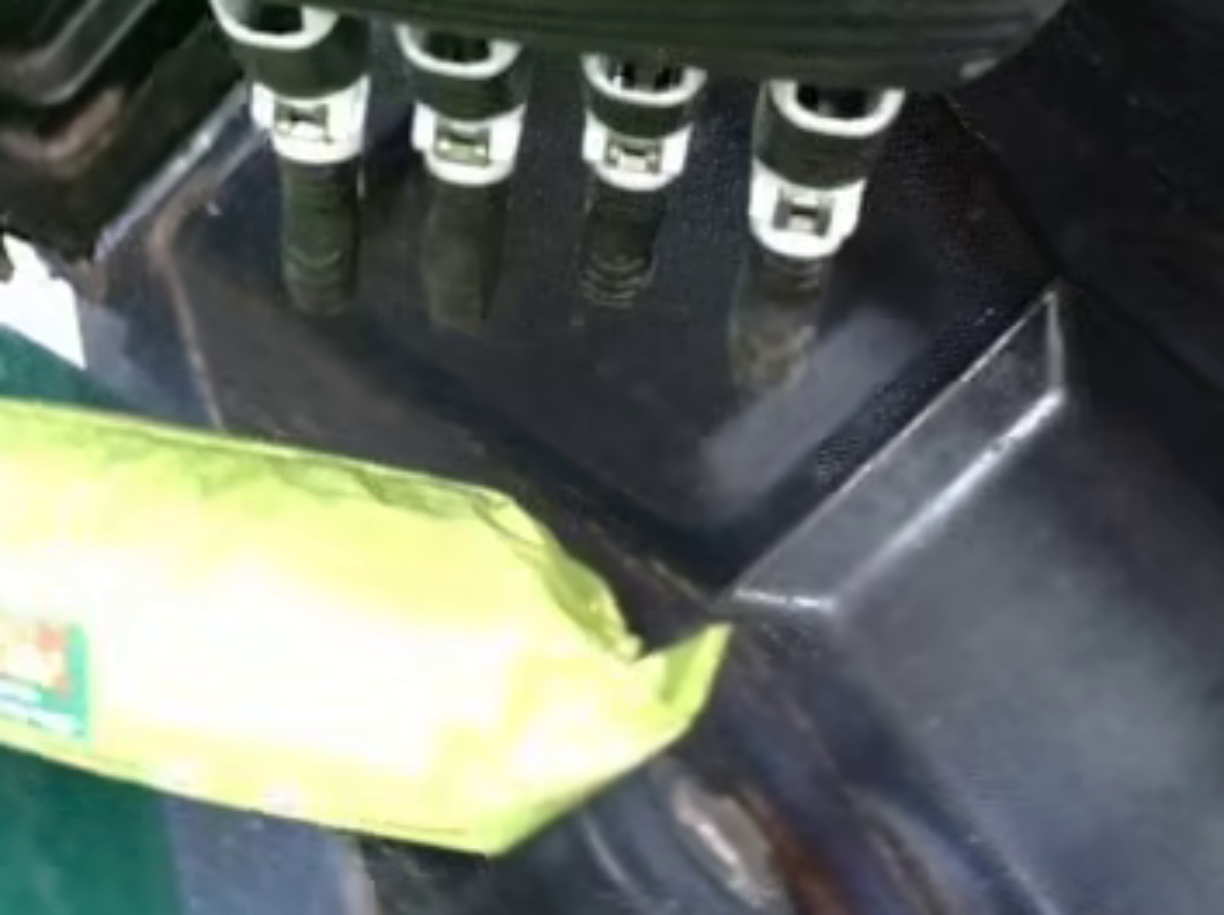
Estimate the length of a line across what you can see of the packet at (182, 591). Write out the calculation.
Real span ≈ 5.4 cm
Endpoints: (144, 784), (214, 434)
Span in the image = √((214 − 144)² + (784 − 434)²) = 357 px
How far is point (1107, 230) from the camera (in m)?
0.422
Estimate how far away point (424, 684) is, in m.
0.166
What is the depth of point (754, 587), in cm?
50.3
